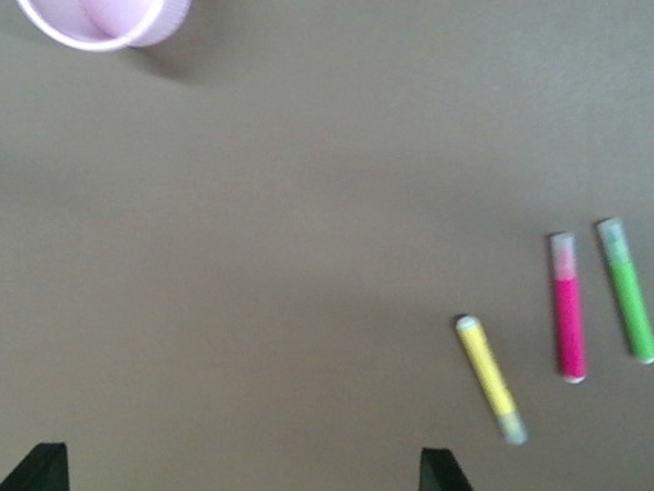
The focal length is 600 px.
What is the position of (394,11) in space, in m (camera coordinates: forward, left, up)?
(0.424, -0.047, 0.163)

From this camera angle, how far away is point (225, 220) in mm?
463

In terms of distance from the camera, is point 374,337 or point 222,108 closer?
point 222,108

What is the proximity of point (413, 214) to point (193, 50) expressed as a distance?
206mm

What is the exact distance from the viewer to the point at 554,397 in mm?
534

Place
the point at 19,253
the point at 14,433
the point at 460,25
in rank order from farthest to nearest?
the point at 14,433
the point at 19,253
the point at 460,25

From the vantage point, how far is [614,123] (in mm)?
460

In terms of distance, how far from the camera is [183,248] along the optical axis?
468 mm

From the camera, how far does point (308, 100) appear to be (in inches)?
17.28

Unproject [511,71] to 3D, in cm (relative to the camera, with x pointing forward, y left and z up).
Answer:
(44.3, -13.2, 12.5)

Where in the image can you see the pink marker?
(568, 305)

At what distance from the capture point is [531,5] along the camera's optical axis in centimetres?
42.9

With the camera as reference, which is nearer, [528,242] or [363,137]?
[363,137]

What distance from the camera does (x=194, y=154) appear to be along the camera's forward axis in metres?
0.45

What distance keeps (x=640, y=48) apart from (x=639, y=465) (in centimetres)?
36.8

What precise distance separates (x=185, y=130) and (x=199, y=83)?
3.5cm

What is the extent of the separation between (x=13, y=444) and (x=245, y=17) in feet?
1.38

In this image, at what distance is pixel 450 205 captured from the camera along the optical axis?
47.2cm
